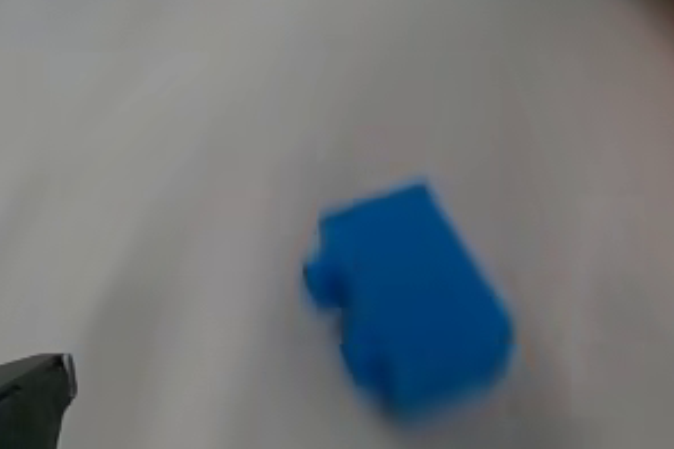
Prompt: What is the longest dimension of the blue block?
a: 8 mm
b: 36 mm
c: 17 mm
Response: b

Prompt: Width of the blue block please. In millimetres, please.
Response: 24 mm

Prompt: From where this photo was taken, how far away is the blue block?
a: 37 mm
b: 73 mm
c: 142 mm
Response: c

